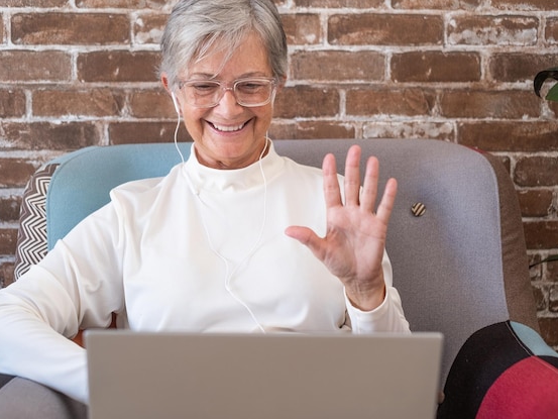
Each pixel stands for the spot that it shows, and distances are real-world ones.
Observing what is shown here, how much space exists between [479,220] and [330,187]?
0.55 metres

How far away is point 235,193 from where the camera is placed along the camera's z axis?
1.54m

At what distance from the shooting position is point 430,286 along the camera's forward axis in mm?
1656

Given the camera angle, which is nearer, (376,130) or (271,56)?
(271,56)

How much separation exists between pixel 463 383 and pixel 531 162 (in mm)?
862

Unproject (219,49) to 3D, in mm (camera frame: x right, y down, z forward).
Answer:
(-117, -313, 1472)

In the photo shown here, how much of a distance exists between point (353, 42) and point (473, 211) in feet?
1.98

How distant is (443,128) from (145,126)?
804 millimetres

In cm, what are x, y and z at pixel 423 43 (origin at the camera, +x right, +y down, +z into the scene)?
(39, -44, 201)

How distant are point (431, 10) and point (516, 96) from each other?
1.08 feet

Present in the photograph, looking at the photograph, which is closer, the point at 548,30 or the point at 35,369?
the point at 35,369

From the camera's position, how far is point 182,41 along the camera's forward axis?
4.89ft

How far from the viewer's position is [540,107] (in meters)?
2.06

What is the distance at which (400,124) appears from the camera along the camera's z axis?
6.69 feet

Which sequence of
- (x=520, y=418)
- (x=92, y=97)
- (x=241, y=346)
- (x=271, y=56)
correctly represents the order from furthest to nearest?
(x=92, y=97), (x=271, y=56), (x=520, y=418), (x=241, y=346)

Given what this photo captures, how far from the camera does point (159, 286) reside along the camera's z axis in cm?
145

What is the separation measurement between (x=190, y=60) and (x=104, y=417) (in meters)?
0.80

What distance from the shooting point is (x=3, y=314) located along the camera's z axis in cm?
131

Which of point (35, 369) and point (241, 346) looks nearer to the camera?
point (241, 346)

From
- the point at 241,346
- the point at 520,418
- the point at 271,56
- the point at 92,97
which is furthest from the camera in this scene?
the point at 92,97

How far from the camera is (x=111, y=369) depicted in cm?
88

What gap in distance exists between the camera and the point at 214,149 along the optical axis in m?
1.53

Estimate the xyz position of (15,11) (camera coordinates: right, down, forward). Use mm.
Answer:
(-678, -509, 1927)
